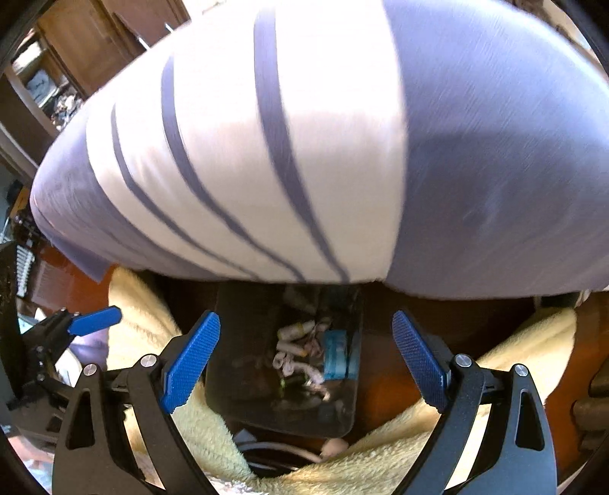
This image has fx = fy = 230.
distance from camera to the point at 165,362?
6.9 cm.
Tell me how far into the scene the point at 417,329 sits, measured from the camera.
8.8 cm.
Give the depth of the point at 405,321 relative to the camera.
9.7 cm.
